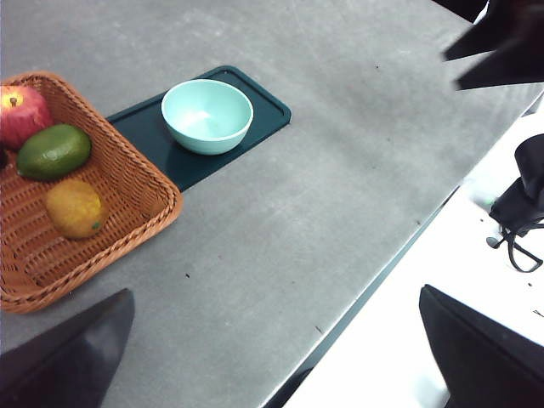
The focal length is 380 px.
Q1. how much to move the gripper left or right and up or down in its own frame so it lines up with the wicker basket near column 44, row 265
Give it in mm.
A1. In the gripper's frame, pointing the fingers straight at the wicker basket near column 44, row 265 calls for a shift of 247 mm left and 132 mm down.

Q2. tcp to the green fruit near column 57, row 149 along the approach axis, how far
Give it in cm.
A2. 32.7 cm in the pointing direction.

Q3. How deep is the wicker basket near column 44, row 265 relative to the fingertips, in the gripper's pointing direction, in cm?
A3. I'd say 25.5 cm.

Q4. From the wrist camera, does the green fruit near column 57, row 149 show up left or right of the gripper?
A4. Going by the photo, left.

